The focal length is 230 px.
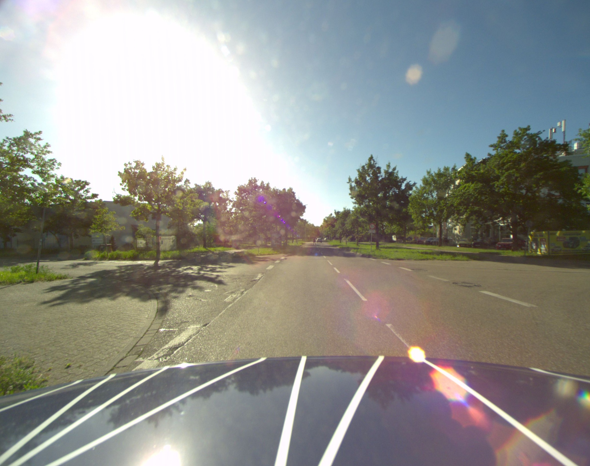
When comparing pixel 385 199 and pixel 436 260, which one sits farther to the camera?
pixel 385 199

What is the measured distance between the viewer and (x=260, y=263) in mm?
15264

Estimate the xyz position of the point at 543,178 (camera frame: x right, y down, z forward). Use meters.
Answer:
(18.02, -3.94, 15.97)

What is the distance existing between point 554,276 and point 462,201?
14962 mm

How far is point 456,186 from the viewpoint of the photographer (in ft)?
107

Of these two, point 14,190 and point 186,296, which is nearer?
point 186,296

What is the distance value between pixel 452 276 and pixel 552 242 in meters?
12.9

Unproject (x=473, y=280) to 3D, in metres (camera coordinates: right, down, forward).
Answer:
(7.13, 1.89, 8.75)

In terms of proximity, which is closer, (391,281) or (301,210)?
(391,281)

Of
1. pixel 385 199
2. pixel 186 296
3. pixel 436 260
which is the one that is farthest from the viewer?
pixel 385 199

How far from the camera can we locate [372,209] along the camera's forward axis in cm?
2911

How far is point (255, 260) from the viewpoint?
17.0 meters

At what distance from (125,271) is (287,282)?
32.0ft

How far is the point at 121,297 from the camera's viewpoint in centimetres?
711

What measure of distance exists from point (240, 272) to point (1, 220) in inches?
1282

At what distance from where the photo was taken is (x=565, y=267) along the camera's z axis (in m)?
12.4

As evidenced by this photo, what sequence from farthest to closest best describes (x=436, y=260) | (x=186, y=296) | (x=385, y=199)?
(x=385, y=199) > (x=436, y=260) > (x=186, y=296)

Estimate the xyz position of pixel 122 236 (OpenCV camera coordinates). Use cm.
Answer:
(-2497, 52, 3445)

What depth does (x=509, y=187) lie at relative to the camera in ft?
69.1

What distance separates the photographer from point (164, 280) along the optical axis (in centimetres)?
969

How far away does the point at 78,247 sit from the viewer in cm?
3385

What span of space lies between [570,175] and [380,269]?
17.9 metres

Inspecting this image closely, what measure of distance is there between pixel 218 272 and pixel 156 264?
6.95 m
